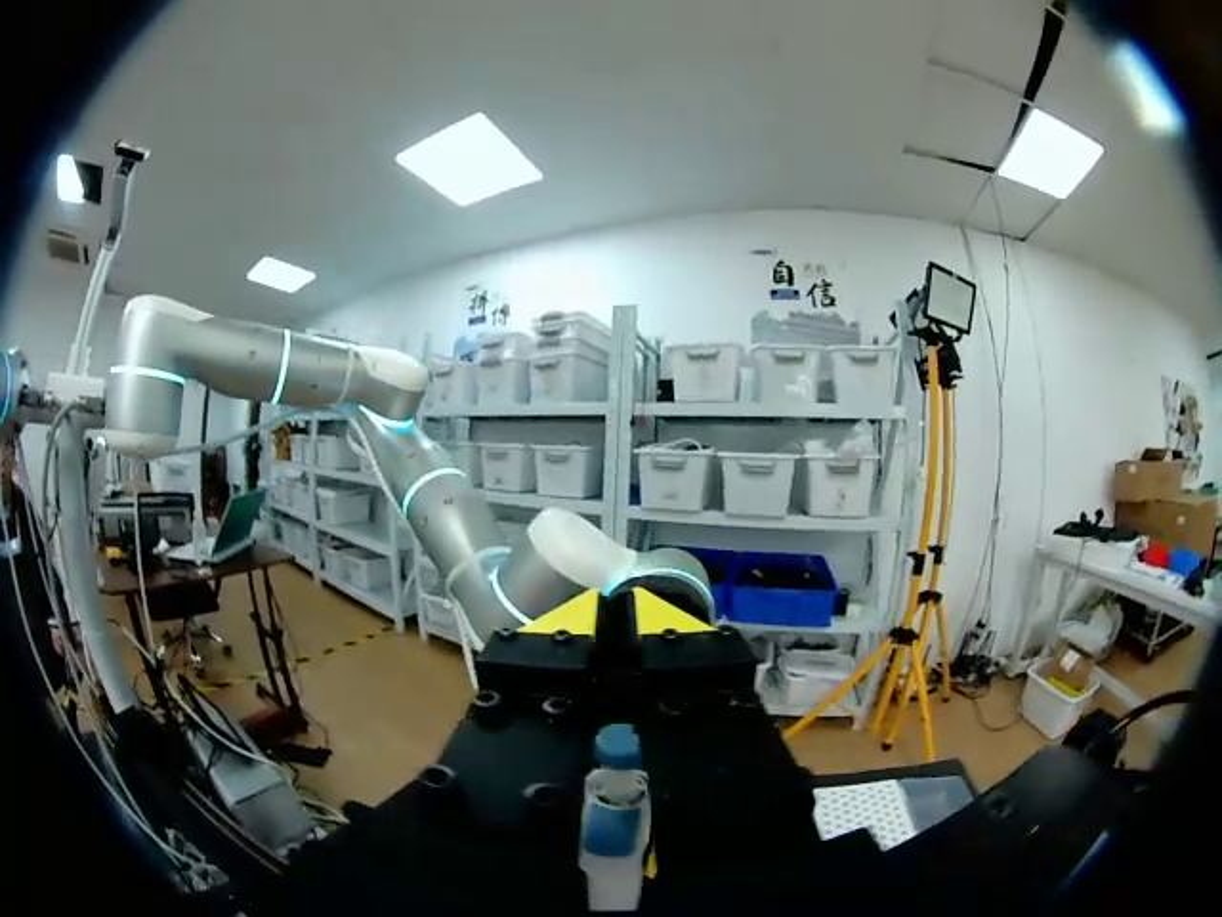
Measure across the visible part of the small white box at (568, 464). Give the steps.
Physical size ≈ 22.7 cm
Endpoints: (568, 446), (568, 497)
Apparent size = 497 - 446 = 51 px
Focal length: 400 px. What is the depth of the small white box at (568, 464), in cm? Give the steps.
Distance from the camera = focal length * physical size / apparent size = 400 * 22.7 / 51 = 178.0 cm
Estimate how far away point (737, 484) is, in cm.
139.9
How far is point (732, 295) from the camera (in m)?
2.023
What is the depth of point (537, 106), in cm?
126.6
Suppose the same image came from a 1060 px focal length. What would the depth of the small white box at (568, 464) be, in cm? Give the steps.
Distance from the camera = focal length * physical size / apparent size = 1060 * 22.7 / 51 = 471.8 cm
